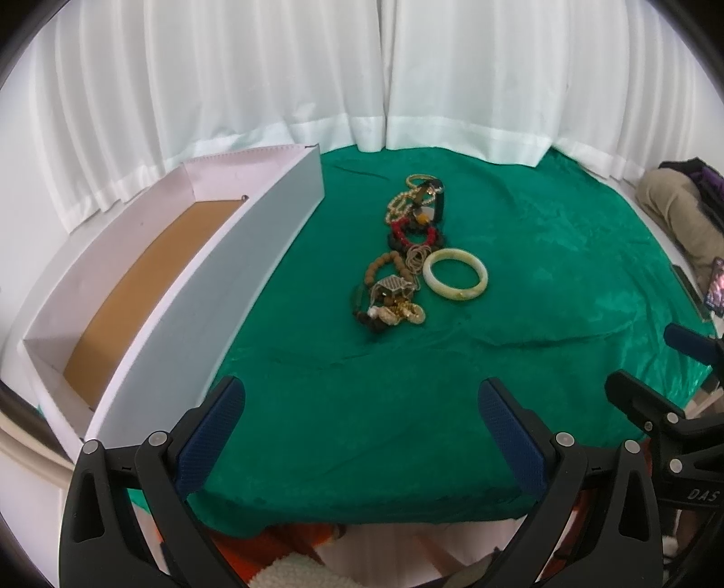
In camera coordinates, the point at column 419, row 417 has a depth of 20.3 cm.
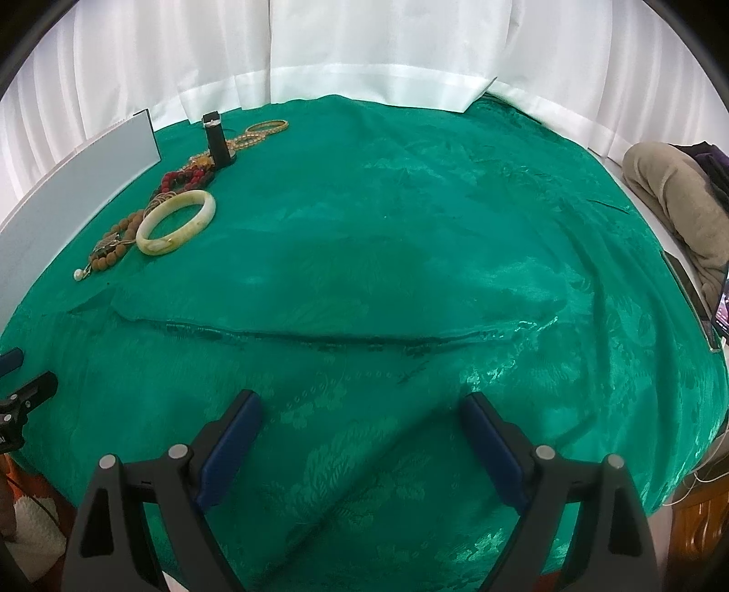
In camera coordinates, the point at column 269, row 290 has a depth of 14.4 cm.
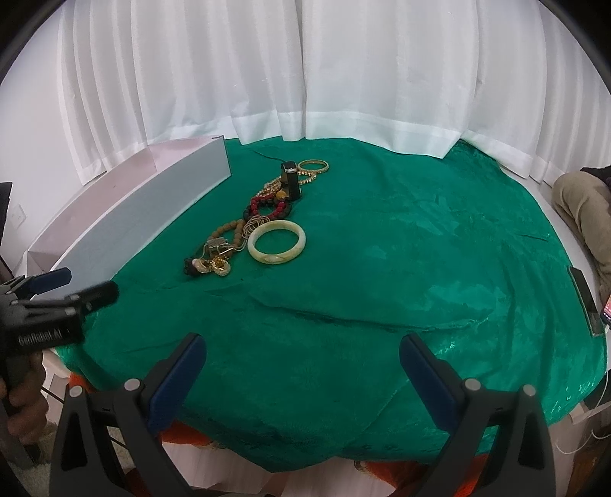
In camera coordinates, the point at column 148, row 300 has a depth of 25.4 cm.
